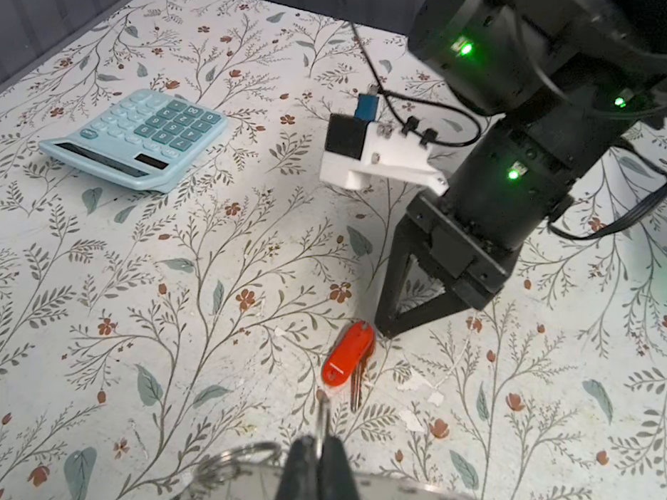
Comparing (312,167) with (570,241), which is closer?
(570,241)

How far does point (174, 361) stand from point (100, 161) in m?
0.192

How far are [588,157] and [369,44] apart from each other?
1.318ft

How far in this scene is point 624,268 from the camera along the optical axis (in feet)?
1.361

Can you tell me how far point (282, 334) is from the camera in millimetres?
372

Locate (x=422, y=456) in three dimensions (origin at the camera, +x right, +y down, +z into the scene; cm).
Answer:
(5.7, 12.2, 32.8)

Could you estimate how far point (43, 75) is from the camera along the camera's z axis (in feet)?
1.788

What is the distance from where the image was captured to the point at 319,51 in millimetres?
586

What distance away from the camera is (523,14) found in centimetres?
21.6

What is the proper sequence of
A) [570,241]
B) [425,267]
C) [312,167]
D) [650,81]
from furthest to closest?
[312,167] > [570,241] > [425,267] > [650,81]

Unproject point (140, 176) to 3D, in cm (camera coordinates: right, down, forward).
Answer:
(-17.1, -6.2, 41.5)

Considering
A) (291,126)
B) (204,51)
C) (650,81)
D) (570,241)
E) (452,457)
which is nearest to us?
(650,81)

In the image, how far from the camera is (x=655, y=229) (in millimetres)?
438

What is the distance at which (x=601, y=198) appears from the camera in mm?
458

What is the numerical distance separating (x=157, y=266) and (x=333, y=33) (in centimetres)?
37.9

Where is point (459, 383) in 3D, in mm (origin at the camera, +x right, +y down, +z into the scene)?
(88, 86, 355)

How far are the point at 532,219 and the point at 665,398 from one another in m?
0.179

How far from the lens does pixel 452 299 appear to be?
310 millimetres

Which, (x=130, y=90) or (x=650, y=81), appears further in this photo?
(x=130, y=90)

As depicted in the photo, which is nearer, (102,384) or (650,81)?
(650,81)

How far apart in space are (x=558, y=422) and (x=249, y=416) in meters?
0.207

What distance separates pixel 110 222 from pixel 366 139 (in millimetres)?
254

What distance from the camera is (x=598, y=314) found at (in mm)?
390
